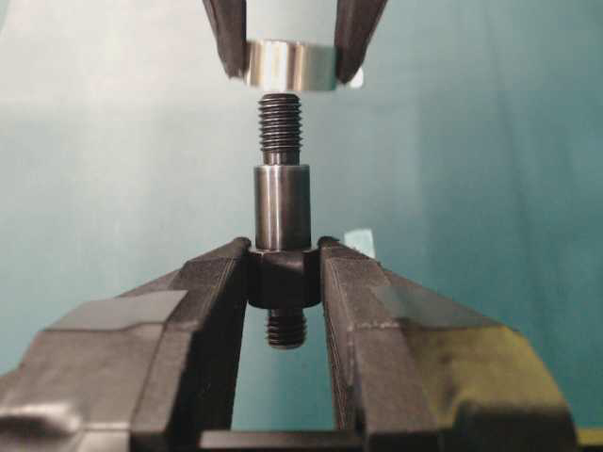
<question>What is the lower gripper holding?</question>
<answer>It is holding a dark grey metal shaft with threaded ends.</answer>
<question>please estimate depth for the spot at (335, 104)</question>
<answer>28.3 cm</answer>
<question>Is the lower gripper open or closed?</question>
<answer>The lower gripper is closed around an object.</answer>
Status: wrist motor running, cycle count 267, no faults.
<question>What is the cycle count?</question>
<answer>267 cycles</answer>
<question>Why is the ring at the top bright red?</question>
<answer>It isn't red; it's silver.</answer>
